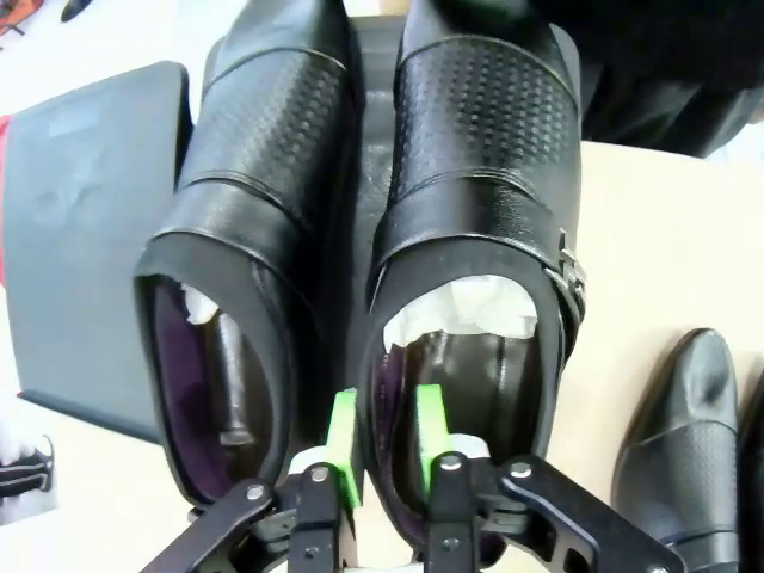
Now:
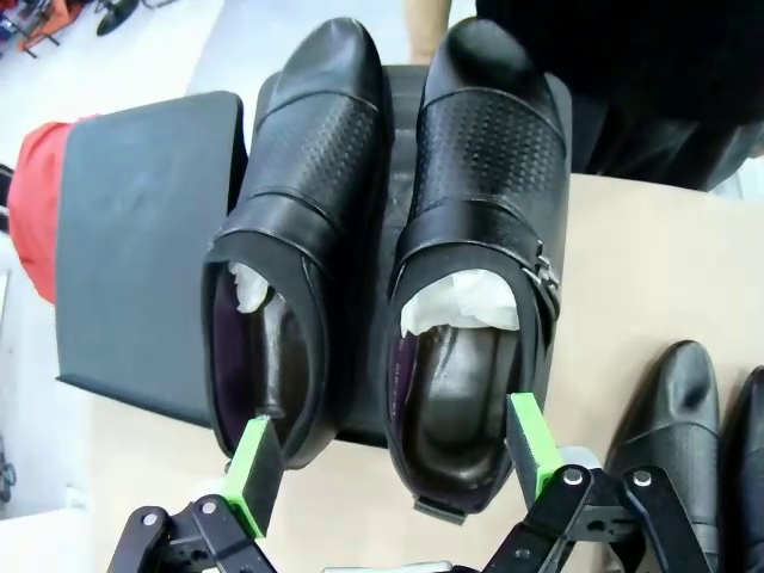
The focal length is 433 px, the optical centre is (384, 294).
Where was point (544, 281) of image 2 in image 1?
[571, 283]
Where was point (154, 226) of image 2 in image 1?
[98, 222]
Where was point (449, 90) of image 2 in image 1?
[434, 38]
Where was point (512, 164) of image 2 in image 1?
[521, 128]
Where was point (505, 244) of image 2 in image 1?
[520, 236]
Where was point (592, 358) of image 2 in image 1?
[601, 350]
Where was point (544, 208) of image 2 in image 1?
[562, 184]
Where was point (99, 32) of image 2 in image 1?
[63, 19]
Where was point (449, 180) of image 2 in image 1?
[441, 151]
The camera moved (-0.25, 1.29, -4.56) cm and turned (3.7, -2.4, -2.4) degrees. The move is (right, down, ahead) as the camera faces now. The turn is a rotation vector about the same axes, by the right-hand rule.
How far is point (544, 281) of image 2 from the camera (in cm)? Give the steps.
In image 1: (571, 283)
Lens distortion: too large to triangulate
Estimated depth: about 17.0 cm
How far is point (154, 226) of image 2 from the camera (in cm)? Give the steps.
In image 1: (98, 222)
Lens distortion: too large to triangulate
Estimated depth: about 30.3 cm
